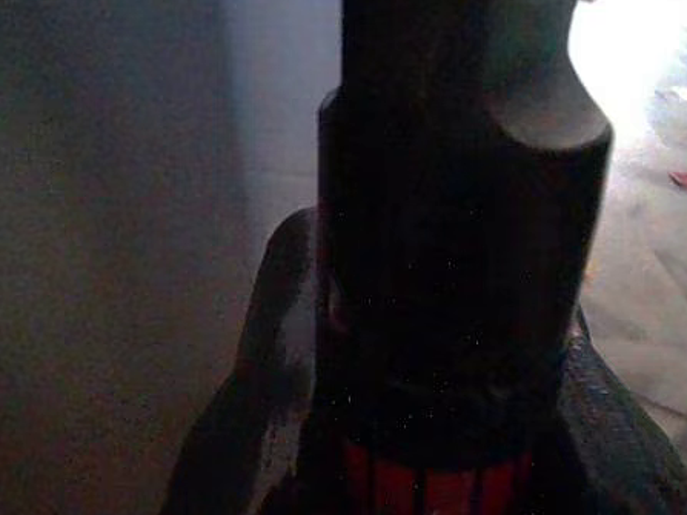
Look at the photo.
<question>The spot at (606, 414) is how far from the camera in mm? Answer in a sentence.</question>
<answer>It's about 60 mm away.</answer>
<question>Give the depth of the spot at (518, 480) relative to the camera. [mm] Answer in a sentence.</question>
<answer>It's roughly 61 mm from the lens.</answer>
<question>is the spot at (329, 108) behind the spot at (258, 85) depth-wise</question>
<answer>no</answer>
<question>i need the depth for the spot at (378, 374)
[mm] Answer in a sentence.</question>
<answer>That's 56 mm.</answer>
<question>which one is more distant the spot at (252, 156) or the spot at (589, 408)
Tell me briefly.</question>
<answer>Farther: the spot at (252, 156)</answer>
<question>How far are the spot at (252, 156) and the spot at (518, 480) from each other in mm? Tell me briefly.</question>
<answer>751 mm</answer>
